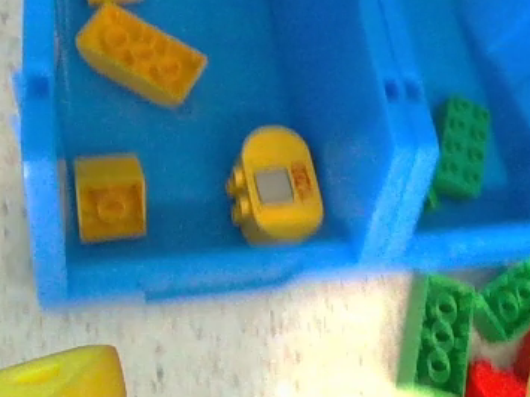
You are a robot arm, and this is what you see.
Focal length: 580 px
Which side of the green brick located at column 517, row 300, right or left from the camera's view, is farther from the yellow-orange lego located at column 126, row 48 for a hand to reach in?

right

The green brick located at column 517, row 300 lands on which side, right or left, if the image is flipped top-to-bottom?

right

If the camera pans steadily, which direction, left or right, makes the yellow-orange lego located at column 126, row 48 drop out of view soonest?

right

